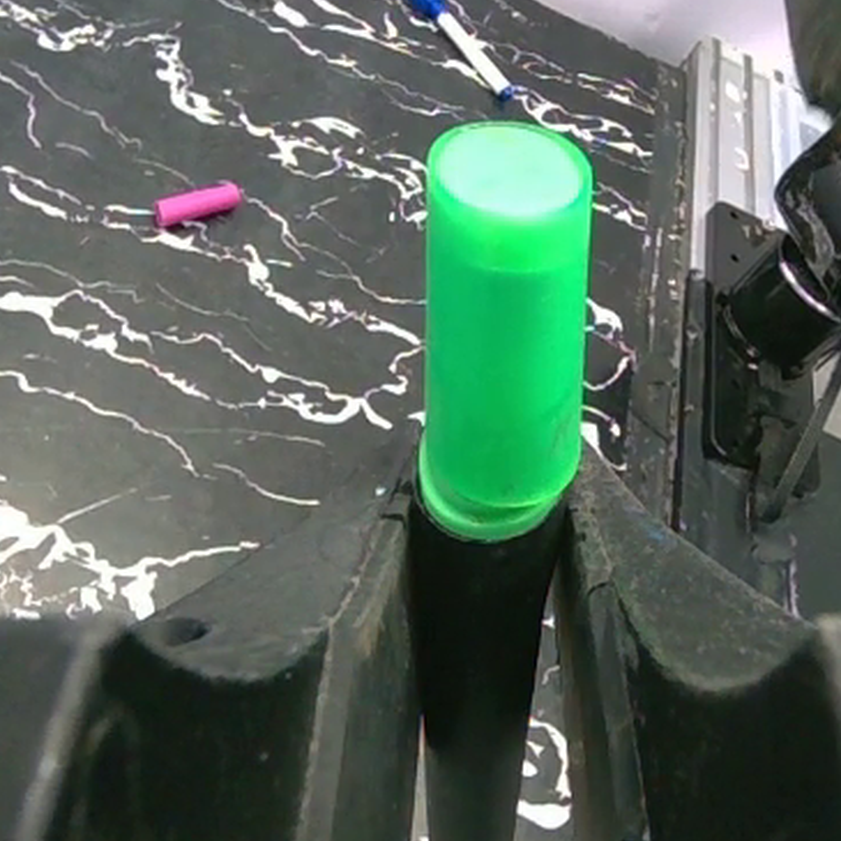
Does moving the magenta cap near (208, 199) to where the green cap near (505, 169) is mean moving it farther from the camera or closer to the camera?
closer
To place the magenta cap near (208, 199) at the green cap near (505, 169), which direction across the image would it travel, left or right?
right
